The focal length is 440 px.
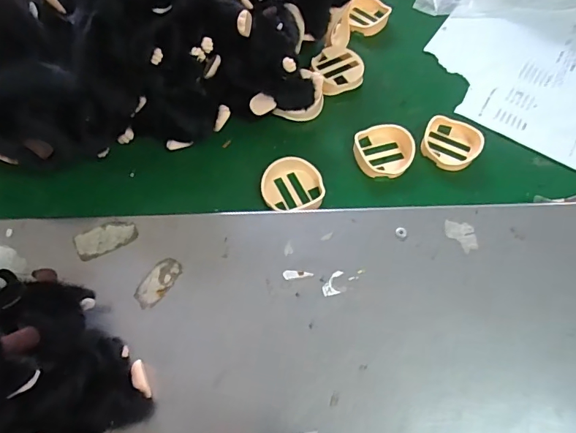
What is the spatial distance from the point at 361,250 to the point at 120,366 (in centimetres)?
20.0

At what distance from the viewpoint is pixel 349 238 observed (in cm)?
36.9

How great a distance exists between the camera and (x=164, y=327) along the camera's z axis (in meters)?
0.33

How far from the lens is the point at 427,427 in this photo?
30.1 cm

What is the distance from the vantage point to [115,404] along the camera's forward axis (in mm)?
280

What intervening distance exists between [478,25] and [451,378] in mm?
424

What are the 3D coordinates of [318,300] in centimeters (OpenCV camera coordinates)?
(2.4, 6.5, 34.2)

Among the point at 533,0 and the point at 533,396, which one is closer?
the point at 533,396

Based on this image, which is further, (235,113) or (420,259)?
(235,113)

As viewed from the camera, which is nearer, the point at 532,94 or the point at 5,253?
the point at 5,253

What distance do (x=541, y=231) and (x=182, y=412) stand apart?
317 mm

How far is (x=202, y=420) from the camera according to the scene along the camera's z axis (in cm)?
30.5

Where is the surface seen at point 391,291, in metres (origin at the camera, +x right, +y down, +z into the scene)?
(0.082, 0.059, 0.346)

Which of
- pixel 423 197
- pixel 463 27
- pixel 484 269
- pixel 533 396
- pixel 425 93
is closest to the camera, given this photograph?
pixel 533 396

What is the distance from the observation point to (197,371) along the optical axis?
1.038 feet

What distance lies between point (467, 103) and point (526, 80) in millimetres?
82

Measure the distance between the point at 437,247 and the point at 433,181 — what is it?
90 millimetres

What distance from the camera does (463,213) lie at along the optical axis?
1.249 ft

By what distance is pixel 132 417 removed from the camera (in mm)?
294

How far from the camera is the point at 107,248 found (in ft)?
1.18

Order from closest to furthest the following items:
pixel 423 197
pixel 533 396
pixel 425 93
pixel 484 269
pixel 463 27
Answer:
pixel 533 396 → pixel 484 269 → pixel 423 197 → pixel 425 93 → pixel 463 27

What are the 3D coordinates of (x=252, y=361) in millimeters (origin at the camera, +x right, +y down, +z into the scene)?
(-26, 106, 321)

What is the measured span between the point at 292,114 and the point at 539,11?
35.2 cm
